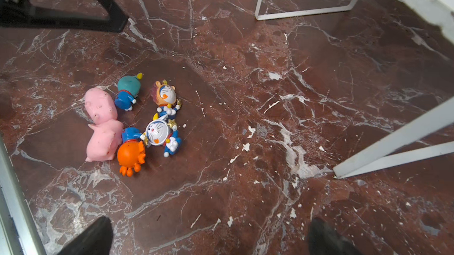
To drag a selection box from the center of the orange spiky-capped figurine seen at (130, 153) to the center of the brown-maned figurine seen at (164, 94) in top-origin pixel coordinates, would the y displacement be negative or positive?
negative
Sweeping your eyes across from the right edge, would the white-and-gold figurine seen at (157, 131) be seen before or after the midpoint?
after
From which side should air be blown at the white-and-gold figurine seen at (157, 131) to move it toward the photo's middle, left or right?
left
